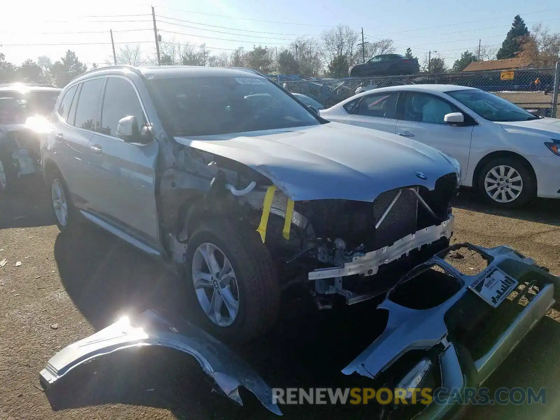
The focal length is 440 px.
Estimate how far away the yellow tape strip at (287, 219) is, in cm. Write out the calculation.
Edge pixels: (291, 199), (285, 238)
Real size ≈ 23.1 cm
Size in the image = √((291 - 285)² + (238 - 199)²) = 39 px
Depth = focal length · real size / size in the image = 440 · 23.1 / 39 = 260.6 cm
